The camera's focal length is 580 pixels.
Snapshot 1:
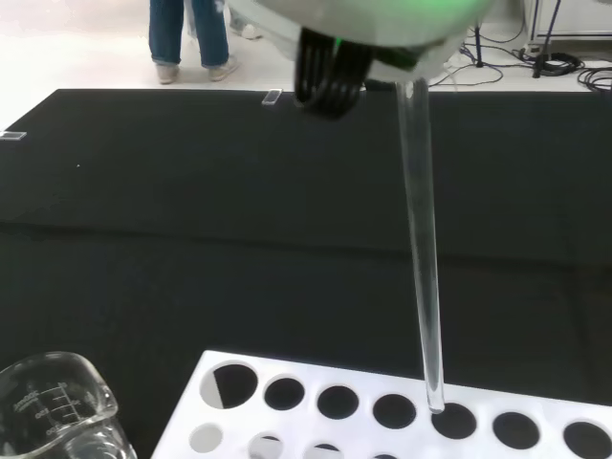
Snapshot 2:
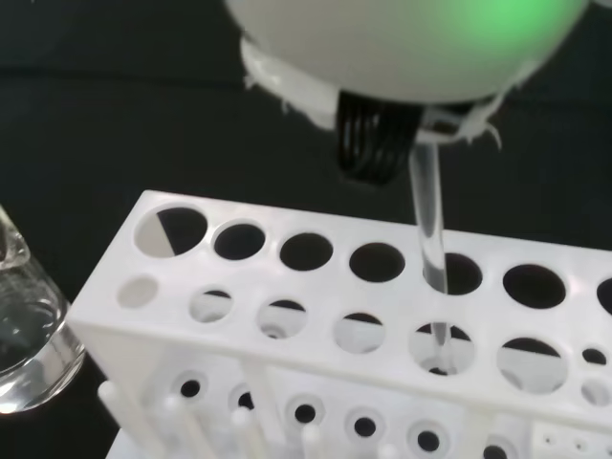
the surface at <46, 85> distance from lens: 493 mm
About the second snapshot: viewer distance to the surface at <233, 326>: 214 mm
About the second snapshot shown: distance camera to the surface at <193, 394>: 295 mm
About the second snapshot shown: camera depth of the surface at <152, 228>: 265 mm
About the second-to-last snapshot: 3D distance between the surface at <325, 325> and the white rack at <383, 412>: 163 mm
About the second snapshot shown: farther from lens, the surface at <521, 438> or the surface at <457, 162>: The surface at <457, 162>
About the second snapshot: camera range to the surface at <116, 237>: 250 mm
